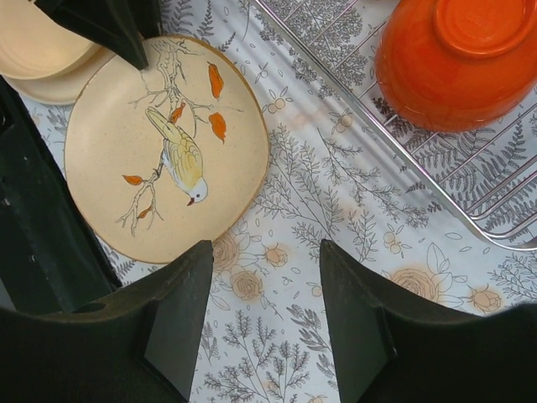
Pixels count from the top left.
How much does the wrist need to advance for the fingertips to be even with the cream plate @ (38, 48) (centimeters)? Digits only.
25.8
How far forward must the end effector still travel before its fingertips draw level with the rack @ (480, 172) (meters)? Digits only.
0.106
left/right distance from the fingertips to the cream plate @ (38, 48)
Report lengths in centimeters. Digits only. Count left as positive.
23.8
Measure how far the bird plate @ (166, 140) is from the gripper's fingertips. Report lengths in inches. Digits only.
8.1
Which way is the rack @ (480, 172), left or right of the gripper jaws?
right
